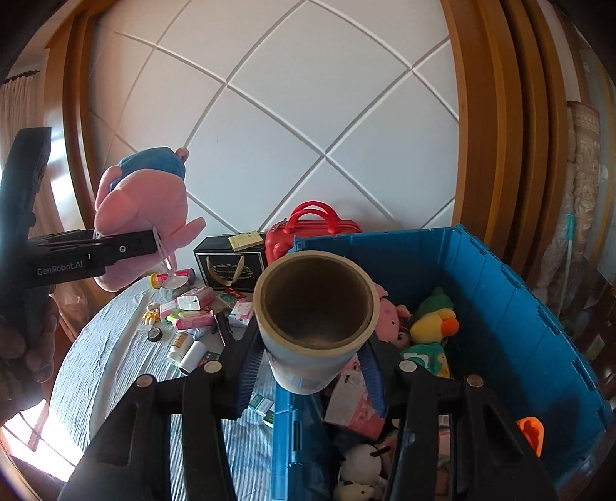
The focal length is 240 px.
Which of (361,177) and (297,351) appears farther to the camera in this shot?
(361,177)

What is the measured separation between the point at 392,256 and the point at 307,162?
0.41 meters

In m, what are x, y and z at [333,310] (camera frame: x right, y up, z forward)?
(0.012, -0.024, 0.111)

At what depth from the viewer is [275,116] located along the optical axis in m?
0.65

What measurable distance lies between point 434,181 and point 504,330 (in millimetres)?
554

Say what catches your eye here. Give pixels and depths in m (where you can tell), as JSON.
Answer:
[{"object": "roll", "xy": [316, 316], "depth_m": 0.118}, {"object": "white dog", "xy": [362, 466]}, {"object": "black box", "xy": [231, 262], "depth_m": 0.780}, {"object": "yellow duck", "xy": [435, 324], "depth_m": 0.426}, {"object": "red case", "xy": [312, 227], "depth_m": 0.696}, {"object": "small bottle", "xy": [179, 347], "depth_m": 0.570}]

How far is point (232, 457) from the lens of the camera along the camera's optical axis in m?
0.35

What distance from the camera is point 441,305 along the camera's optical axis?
0.48m

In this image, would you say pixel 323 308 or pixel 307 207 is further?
pixel 307 207

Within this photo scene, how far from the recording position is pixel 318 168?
72.5 cm

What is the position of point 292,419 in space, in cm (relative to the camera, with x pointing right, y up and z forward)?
(-1.4, -14.1, 17.7)

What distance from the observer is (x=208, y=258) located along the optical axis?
0.78 meters

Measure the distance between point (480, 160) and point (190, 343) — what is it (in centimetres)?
102.0

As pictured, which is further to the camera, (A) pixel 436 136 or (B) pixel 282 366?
(A) pixel 436 136

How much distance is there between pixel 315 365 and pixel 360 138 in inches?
28.80

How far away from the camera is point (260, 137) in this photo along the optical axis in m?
0.69

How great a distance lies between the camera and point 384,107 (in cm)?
59.4

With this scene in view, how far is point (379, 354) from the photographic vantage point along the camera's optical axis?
83 mm
